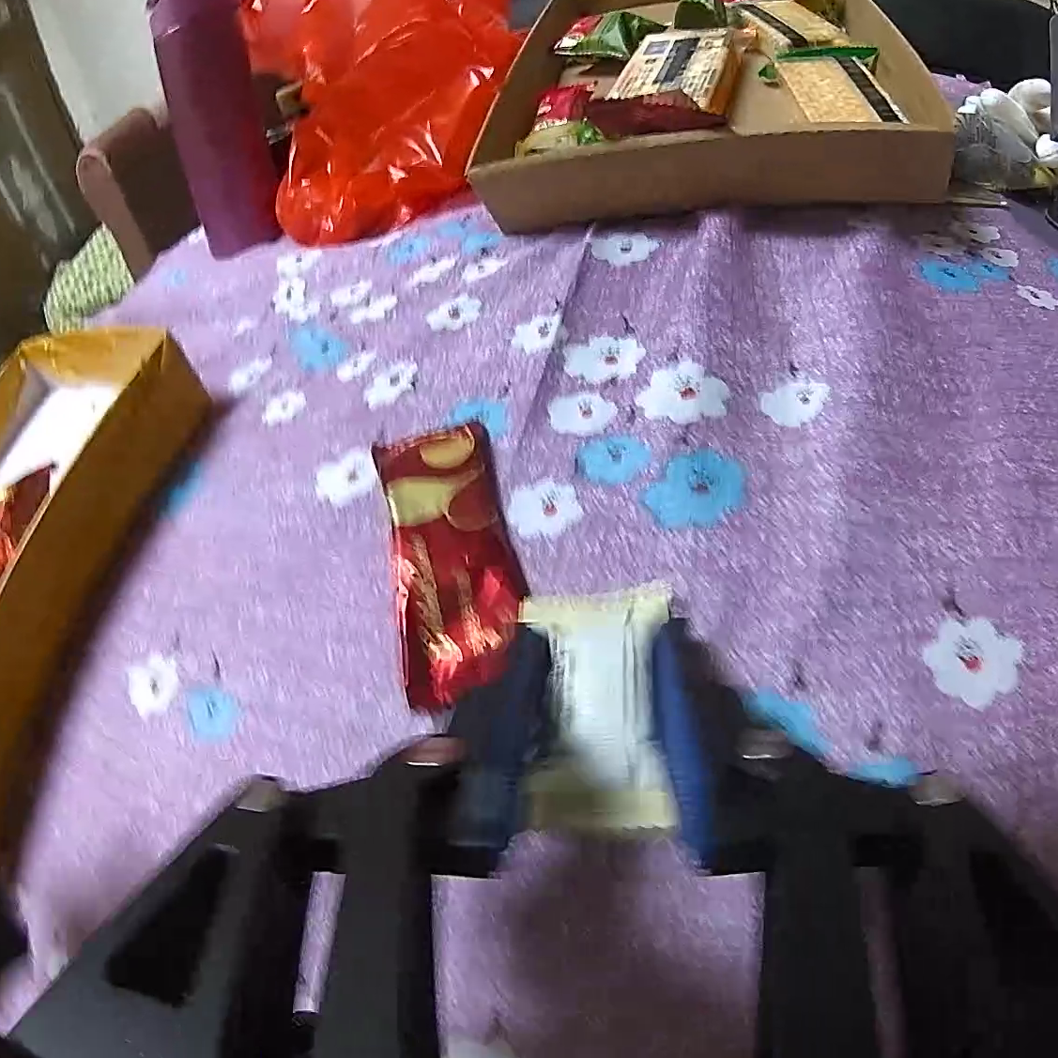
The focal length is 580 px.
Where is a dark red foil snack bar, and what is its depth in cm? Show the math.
Location: (450, 569)
Endpoints: (396, 576), (518, 559)
Apparent span = sqrt((518 - 396)^2 + (576 - 559)^2) = 123 px
Physical span ≈ 3.2 cm
Depth = focal length * physical span / apparent span = 580 * 3.2 / 123 = 15.1 cm
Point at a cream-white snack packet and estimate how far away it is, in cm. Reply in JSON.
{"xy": [600, 690], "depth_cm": 11.1}
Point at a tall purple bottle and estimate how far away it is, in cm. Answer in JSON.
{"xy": [215, 99], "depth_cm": 24.2}
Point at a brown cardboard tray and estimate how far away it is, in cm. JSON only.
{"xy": [719, 161], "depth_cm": 19.0}
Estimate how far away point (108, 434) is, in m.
0.162
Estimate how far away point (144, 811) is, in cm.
11.2
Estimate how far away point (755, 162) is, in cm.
18.8
